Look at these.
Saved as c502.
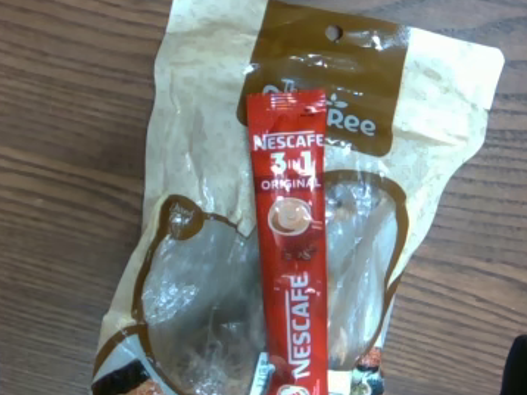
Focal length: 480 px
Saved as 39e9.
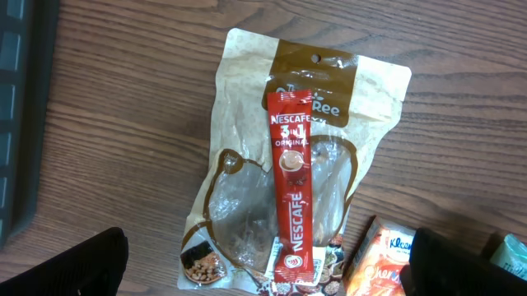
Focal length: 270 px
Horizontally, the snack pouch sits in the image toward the right.
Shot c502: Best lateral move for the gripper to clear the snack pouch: right.
